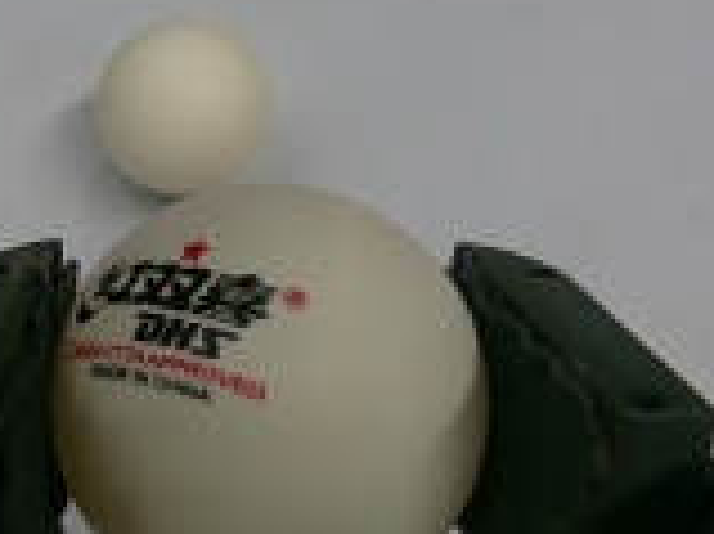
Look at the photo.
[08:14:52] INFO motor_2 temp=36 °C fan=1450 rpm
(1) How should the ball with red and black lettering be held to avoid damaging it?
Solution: Hold it gently, because squeezing too hard could dent or crack it.
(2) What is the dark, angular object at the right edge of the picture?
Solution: A gripper jaw
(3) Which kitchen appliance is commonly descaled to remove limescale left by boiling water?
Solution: A kettle
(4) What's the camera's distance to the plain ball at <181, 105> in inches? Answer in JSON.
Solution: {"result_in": 8.2}
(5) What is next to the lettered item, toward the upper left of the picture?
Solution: A pale ball with no visible print is next to the lettered one.
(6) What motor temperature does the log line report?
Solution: 36 °C
